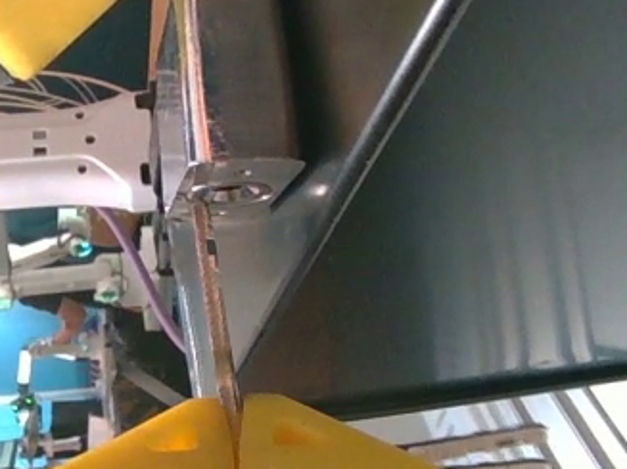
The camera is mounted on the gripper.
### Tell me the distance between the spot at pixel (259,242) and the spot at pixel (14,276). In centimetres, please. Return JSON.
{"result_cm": 133.2}

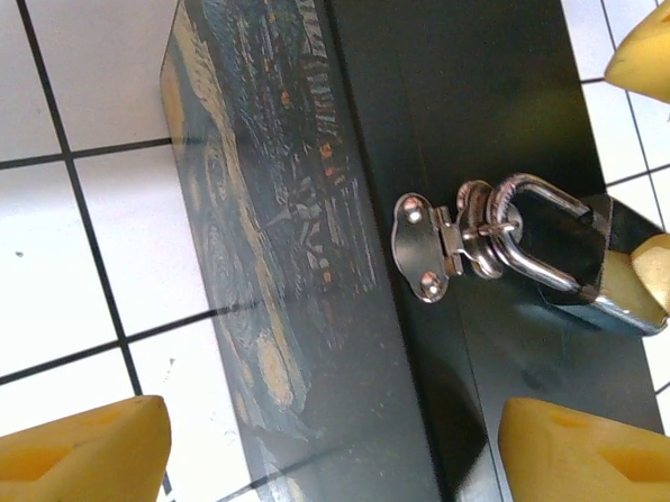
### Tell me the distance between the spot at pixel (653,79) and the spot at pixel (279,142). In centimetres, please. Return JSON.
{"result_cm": 11.1}

